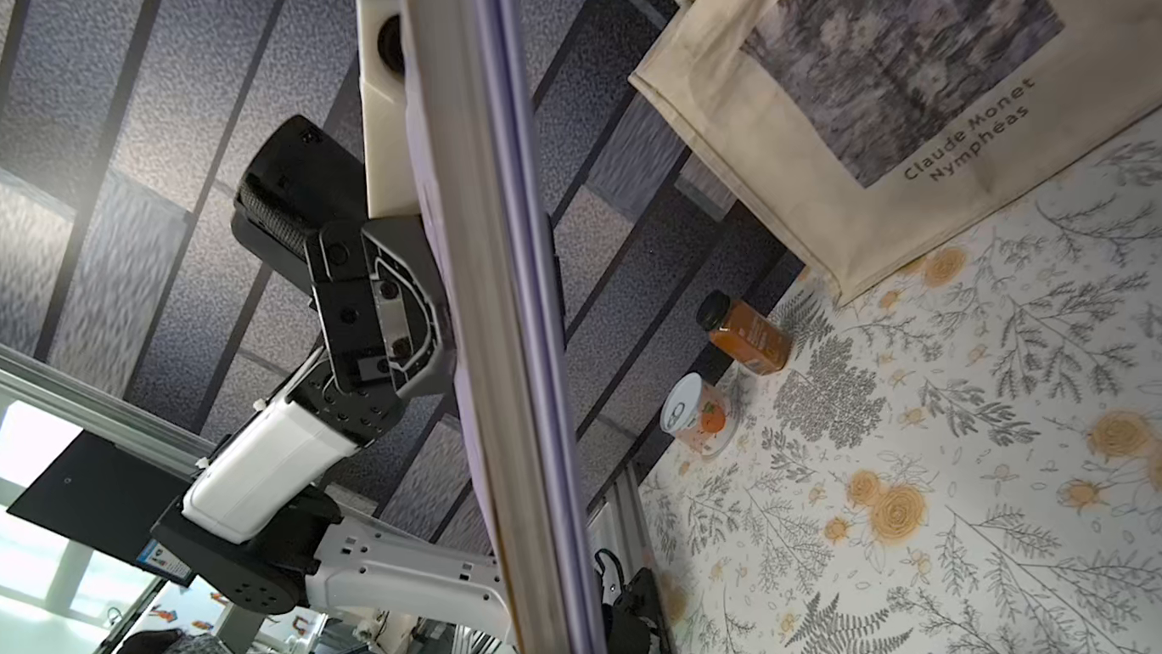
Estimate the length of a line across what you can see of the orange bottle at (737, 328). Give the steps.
Actual size ≈ 11.4 cm
Opposite edges: (702, 303), (785, 363)
Size in pixels = √((785 - 702)² + (363 - 303)²) = 102 px
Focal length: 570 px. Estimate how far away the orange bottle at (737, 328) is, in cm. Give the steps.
Distance = focal length × actual size / size in pixels = 570 × 11.4 / 102 = 63.7 cm
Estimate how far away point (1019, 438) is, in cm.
37.7
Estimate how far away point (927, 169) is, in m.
0.495
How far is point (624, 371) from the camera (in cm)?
80.4
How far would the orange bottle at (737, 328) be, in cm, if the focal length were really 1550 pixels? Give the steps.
Distance = focal length × actual size / size in pixels = 1550 × 11.4 / 102 = 173.2 cm
